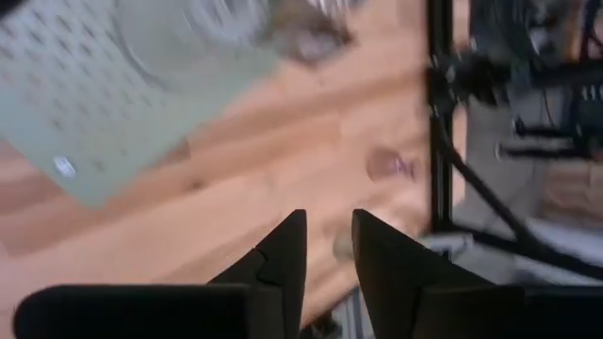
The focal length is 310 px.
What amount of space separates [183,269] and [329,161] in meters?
0.302

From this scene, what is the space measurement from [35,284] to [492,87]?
2.586 ft

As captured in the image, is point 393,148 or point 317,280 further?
point 393,148

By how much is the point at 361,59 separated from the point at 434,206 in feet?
1.556

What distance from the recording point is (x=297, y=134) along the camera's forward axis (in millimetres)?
501

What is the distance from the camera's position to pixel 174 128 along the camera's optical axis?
0.216 m

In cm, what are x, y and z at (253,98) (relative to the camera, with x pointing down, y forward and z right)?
(-10.5, 43.6, -7.1)

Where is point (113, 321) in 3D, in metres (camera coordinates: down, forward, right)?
(0.018, 0.036, -0.023)

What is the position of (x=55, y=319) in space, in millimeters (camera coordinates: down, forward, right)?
(18, 36, -30)

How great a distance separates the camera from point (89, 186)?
7.31 inches

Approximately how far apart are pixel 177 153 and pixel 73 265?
15.6 cm

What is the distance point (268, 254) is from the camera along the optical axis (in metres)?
0.071

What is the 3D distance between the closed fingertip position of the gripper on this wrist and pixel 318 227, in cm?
45.9

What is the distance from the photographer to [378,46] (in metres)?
0.625

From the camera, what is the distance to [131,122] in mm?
196

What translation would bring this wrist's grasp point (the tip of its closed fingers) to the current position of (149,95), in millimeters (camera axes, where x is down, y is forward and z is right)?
(-70, 92, -113)

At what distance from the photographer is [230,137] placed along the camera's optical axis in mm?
416

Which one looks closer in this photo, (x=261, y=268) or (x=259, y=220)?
(x=261, y=268)

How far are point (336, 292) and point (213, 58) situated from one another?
1.737ft

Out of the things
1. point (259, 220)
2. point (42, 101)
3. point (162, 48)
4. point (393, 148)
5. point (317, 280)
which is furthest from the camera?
point (393, 148)

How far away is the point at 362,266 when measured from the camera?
0.305 ft

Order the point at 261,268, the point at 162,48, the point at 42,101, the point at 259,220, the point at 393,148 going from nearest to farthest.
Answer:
the point at 261,268 → the point at 42,101 → the point at 162,48 → the point at 259,220 → the point at 393,148

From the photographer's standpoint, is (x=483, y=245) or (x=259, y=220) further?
(x=483, y=245)

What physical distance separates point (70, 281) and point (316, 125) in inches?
15.39

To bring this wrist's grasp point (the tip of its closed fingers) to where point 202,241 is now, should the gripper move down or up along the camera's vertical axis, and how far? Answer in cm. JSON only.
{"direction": "down", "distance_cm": 7.4}

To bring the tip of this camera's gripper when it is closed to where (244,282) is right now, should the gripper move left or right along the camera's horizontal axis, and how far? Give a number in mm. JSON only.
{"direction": "left", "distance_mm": 22}

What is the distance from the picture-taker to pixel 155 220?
0.361 meters
